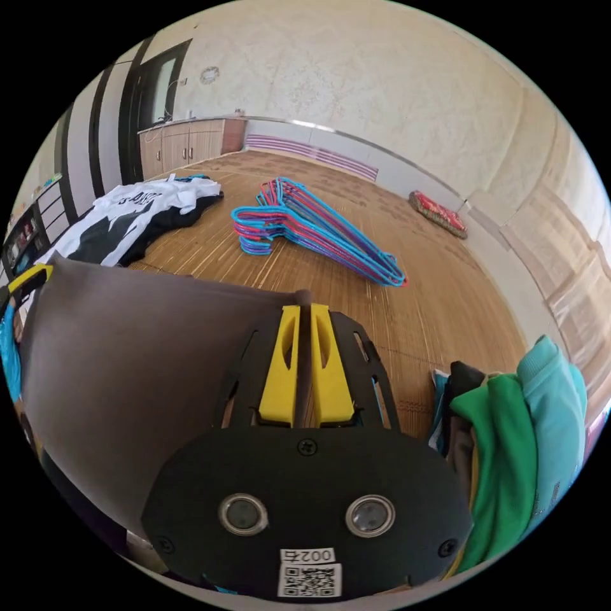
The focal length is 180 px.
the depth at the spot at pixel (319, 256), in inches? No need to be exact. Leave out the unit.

16

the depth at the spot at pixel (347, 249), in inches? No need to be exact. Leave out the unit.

12

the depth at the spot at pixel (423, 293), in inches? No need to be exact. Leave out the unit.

18

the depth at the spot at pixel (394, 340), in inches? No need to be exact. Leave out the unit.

12

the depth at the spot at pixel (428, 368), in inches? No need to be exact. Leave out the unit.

11

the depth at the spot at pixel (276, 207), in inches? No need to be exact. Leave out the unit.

12

